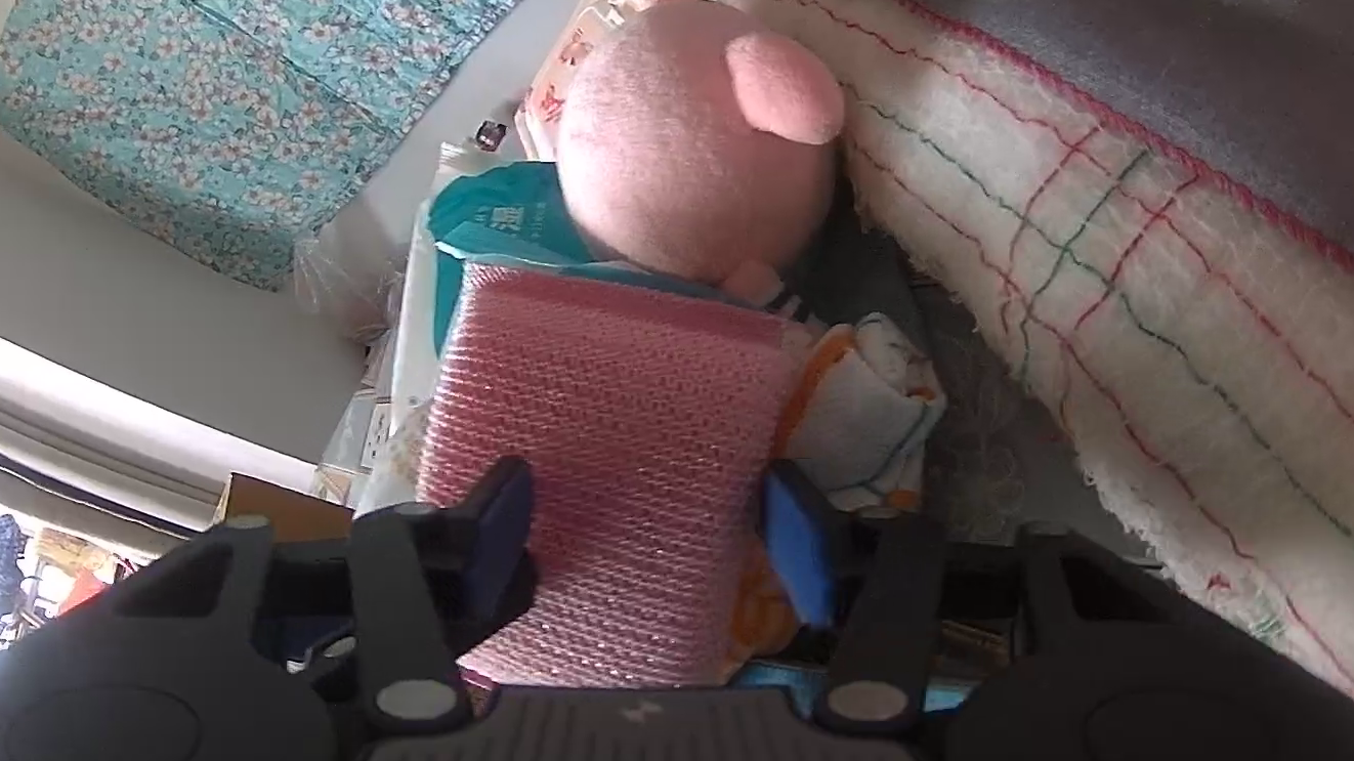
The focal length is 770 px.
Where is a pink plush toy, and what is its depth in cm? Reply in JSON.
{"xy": [695, 136], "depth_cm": 13.9}
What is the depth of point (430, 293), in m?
0.245
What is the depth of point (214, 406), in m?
1.598
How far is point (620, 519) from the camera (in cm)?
12.8
